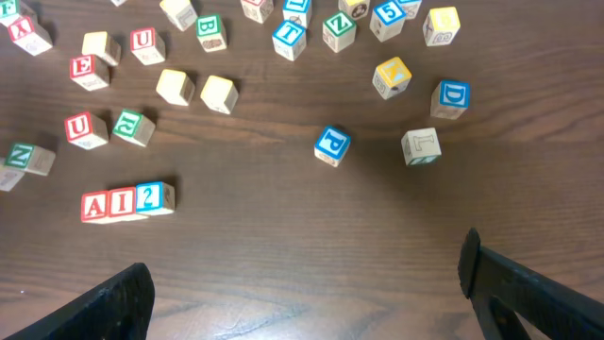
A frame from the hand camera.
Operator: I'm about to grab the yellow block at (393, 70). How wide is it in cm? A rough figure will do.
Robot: 3
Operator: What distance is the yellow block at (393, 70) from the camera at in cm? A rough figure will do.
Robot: 34
